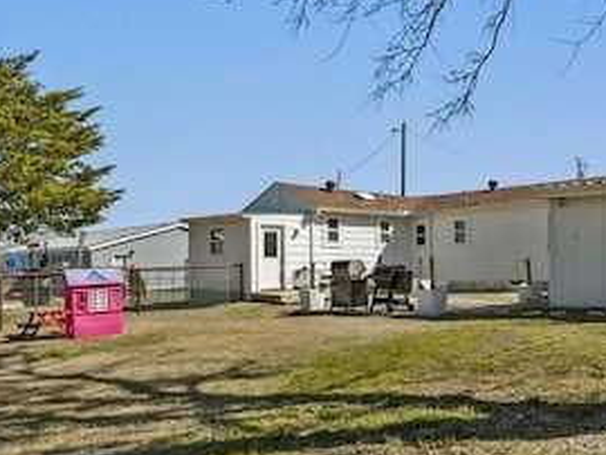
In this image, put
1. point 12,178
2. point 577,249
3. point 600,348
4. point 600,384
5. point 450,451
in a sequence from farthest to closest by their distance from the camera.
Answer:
1. point 12,178
2. point 577,249
3. point 600,348
4. point 600,384
5. point 450,451

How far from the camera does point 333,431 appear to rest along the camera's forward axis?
520cm

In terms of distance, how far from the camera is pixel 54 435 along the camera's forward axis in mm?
6036

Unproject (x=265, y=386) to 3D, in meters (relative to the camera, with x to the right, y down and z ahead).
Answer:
(-0.32, 1.56, 7.24)

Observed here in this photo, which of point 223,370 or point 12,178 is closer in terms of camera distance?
point 223,370

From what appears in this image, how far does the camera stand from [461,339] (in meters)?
9.31

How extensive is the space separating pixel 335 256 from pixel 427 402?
16042mm

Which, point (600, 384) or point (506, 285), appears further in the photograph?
point (506, 285)

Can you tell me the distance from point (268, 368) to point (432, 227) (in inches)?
621

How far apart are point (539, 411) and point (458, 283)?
17.2 meters

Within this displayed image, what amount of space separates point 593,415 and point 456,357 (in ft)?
9.93

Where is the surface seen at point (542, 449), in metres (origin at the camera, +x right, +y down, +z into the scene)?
(1.48, 1.38, 4.29)

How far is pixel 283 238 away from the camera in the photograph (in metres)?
20.8

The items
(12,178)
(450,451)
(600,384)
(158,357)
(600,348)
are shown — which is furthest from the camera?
(12,178)

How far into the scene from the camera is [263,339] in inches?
433

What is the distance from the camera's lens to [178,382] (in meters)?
7.99

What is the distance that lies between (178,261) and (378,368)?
28617mm

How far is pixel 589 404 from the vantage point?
5240mm

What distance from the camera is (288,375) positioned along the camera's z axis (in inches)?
306

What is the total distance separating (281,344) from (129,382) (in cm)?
259

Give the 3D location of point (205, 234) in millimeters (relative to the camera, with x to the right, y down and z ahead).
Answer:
(-2676, 246, 22266)

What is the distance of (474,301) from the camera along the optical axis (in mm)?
16764

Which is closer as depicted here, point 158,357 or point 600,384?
point 600,384
